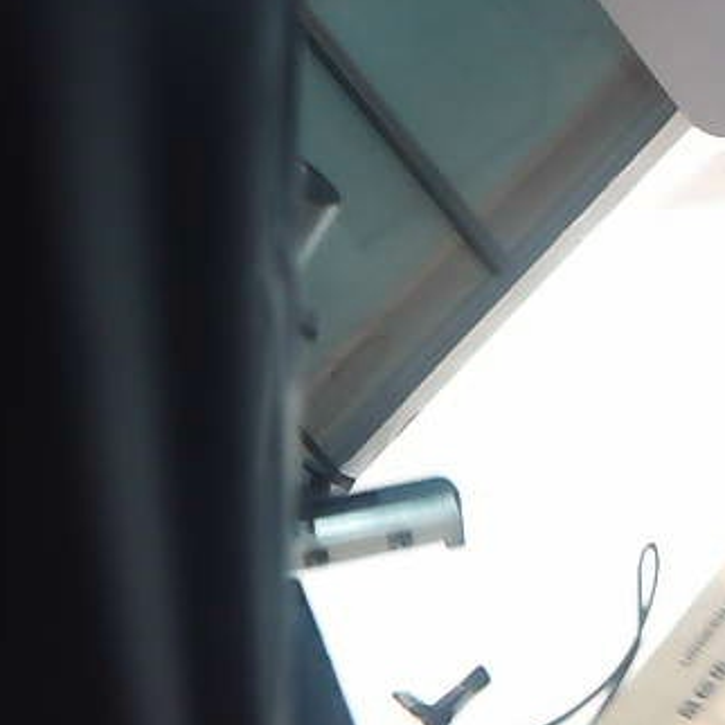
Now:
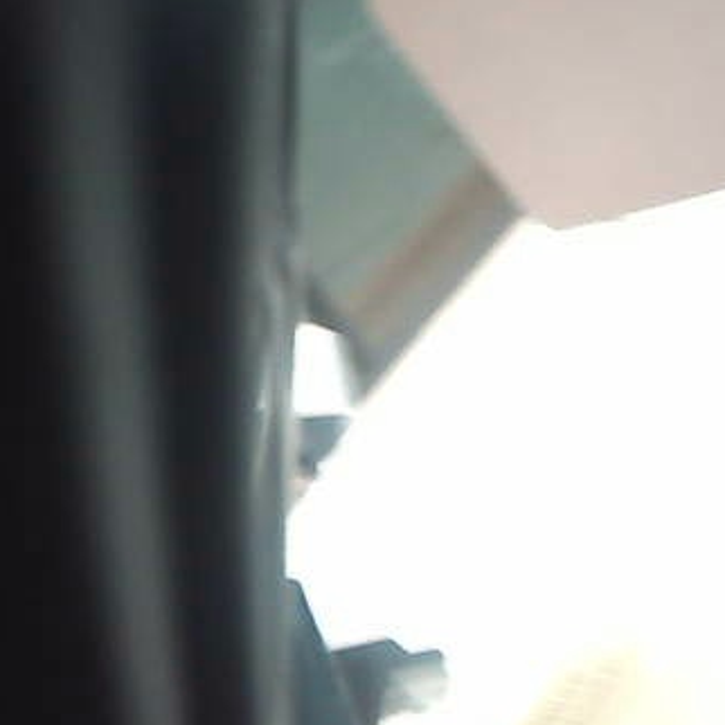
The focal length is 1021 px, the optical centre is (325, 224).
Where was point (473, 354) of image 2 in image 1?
[625, 258]
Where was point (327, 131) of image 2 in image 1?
[465, 30]
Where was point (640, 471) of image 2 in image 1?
out of view
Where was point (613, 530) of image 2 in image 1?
out of view
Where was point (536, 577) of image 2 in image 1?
[695, 483]
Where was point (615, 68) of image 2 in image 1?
out of view
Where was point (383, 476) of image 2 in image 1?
[530, 378]
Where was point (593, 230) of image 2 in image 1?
out of view
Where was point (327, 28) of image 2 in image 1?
out of view
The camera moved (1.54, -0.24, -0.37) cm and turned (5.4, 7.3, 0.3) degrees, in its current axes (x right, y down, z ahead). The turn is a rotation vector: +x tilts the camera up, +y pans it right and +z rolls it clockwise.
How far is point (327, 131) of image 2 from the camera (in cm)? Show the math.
Match in image 1: (465, 30)
Lens distortion: small
With the camera's turn undone = (465, 30) rotated by (-5.4, -7.3, -0.3) degrees = (332, 129)
Parallax in x = 332 - 327 = 5 px, too small to triangulate
Depth ≈ 333.4 cm
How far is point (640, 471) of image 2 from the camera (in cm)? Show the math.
Match in image 1: out of view, so can't triangulate
Depth ≈ 67.4 cm
